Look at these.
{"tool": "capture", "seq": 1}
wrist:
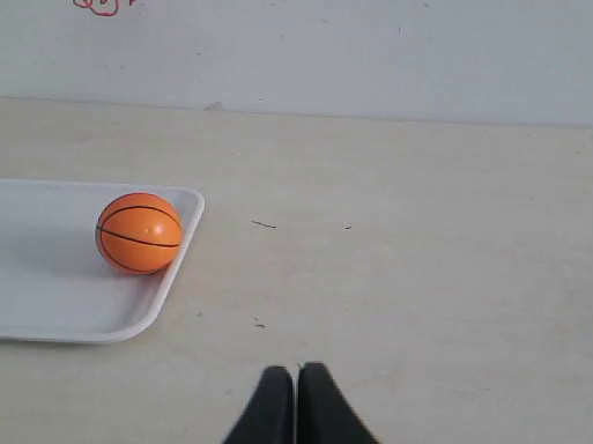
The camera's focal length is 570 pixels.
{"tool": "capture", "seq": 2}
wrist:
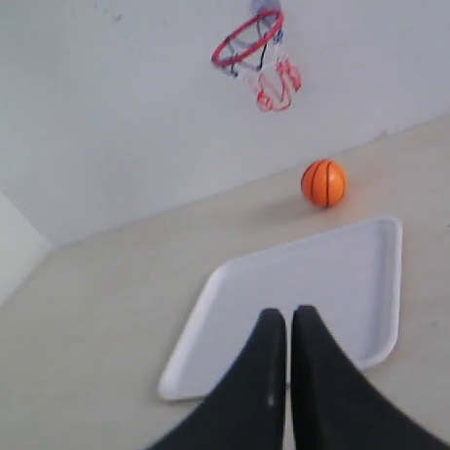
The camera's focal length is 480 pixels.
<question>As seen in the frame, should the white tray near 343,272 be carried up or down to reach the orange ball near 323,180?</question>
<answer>up</answer>
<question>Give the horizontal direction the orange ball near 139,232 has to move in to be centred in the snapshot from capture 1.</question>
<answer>right</answer>
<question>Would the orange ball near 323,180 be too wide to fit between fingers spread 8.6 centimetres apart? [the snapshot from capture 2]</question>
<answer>nope</answer>
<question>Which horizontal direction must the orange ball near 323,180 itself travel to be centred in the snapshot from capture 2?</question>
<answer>left</answer>
